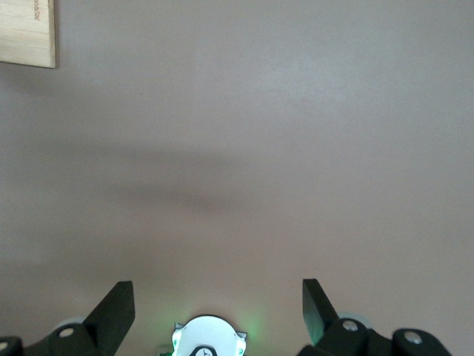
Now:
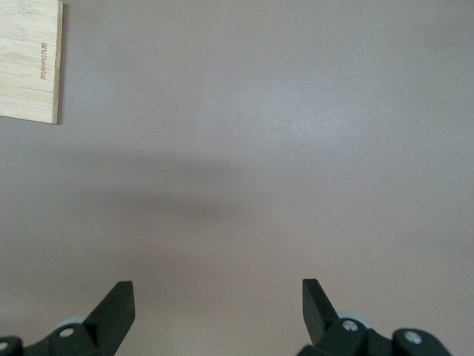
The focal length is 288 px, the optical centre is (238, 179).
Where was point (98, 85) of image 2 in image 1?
[94, 26]
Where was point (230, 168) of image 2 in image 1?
[231, 108]
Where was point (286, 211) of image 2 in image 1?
[287, 150]
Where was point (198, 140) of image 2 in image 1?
[198, 80]
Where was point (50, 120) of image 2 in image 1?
[48, 64]
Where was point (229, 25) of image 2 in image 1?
out of view
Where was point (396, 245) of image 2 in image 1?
[398, 183]
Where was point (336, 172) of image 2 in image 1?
[338, 109]
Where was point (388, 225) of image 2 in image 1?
[390, 163]
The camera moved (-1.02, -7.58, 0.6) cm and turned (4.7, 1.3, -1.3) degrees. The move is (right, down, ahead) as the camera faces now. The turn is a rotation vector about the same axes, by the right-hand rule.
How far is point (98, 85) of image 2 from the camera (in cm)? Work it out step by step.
Match in image 1: (94, 26)
Lens distortion: small
Without the rotation = (94, 26) rotated by (-4.7, -1.3, 1.3) degrees = (95, 50)
Shift in y = 50 − 85 = -35 px
Pixels from centre = 50 − 179 = -129 px
Depth = (focal length × move down − pixels from centre × move ahead) ÷ shift = (288 × (-7.58) − (-129) × 0.6) ÷ (-35) = (-2183.04 − (-77.4)) ÷ (-35) = -2105.64 ÷ (-35) = 60.2 cm
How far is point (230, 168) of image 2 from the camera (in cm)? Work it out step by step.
Match in image 1: (231, 108)
Lens distortion: small
Without the rotation = (231, 108) rotated by (-4.7, -1.3, 1.3) degrees = (226, 132)
Shift in y = 132 − 168 = -36 px
Pixels from centre = 132 − 179 = -47 px
Depth = (focal length × move down − pixels from centre × move ahead) ÷ shift = (288 × (-7.58) − (-47) × 0.6) ÷ (-36) = (-2183.04 − (-28.2)) ÷ (-36) = -2154.84 ÷ (-36) = 59.9 cm
